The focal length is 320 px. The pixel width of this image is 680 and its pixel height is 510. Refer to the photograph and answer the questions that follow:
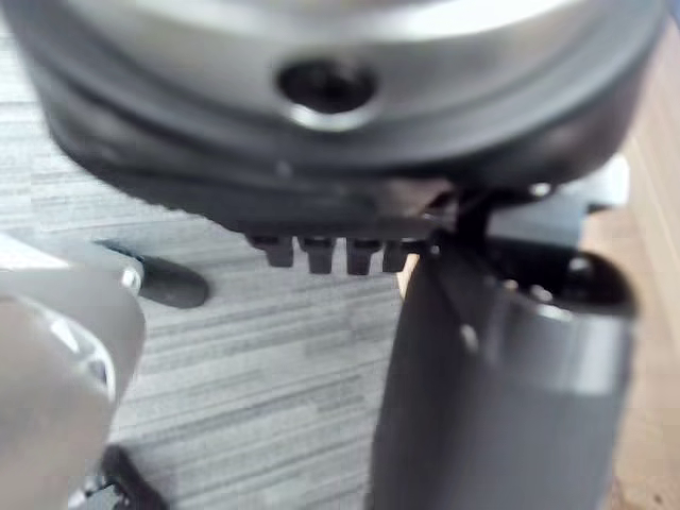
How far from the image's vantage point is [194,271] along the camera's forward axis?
54.4 cm

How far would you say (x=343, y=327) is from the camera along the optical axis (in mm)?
623

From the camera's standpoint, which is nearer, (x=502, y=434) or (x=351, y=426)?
(x=502, y=434)

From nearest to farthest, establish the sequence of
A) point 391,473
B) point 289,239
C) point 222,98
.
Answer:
point 222,98, point 391,473, point 289,239

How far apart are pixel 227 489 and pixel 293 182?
662 mm

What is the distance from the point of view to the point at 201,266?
1.802 feet

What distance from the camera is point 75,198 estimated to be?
0.501m

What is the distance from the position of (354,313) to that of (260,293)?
7.24 inches

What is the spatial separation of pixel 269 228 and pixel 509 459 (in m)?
0.060

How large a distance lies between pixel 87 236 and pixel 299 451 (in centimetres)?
50.8

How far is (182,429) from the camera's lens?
53.0 cm

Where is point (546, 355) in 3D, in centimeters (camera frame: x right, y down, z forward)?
(2.5, 1.0, 4.1)

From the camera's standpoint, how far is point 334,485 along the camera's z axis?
0.604 m

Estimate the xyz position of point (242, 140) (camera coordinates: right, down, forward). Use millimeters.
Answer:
(-16, -19, 46)

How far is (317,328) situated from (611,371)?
583 millimetres

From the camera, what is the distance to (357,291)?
2.087ft

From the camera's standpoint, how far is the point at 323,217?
2.42 inches

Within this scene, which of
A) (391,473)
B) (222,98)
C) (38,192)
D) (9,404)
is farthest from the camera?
(38,192)

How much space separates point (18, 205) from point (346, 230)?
0.661 m

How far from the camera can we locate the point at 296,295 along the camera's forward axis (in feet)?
1.963

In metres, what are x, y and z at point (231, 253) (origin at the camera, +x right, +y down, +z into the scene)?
(-0.218, -0.037, 0.566)

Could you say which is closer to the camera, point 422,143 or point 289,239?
point 422,143

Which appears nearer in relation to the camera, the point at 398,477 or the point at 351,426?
the point at 398,477
